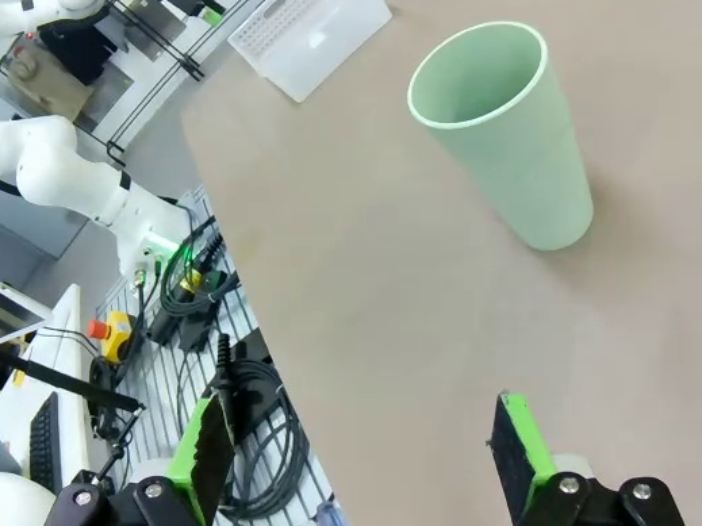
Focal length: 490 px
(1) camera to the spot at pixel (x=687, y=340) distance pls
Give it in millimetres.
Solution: Around 262 mm.
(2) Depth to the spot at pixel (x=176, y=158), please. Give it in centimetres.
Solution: Around 303.8 cm.
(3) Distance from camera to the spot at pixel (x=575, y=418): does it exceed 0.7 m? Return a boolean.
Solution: False
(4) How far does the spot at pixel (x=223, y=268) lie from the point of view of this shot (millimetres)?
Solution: Around 865 mm.
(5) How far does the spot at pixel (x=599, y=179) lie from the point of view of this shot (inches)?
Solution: Around 13.9 in.
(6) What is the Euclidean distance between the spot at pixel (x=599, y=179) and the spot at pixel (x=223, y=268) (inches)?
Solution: Around 26.4 in.
